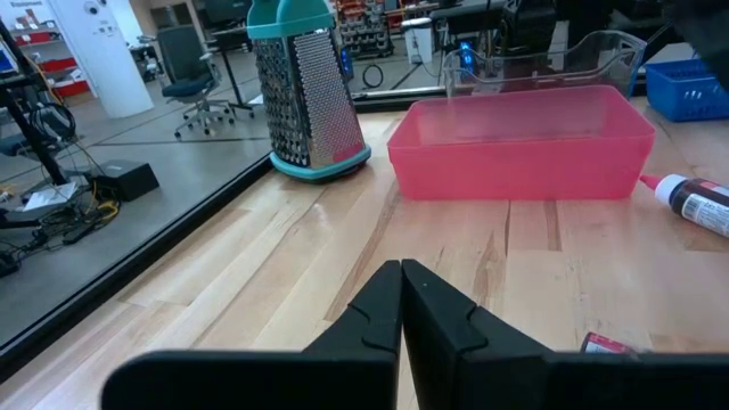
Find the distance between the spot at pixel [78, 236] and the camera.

2.55 metres.

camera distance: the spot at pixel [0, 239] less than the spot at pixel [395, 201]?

Nope.

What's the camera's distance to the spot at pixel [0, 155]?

3.61 metres.

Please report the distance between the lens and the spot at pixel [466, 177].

0.39 metres.

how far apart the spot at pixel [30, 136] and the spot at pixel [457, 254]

3.52 metres.

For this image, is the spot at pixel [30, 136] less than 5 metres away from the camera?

Yep.

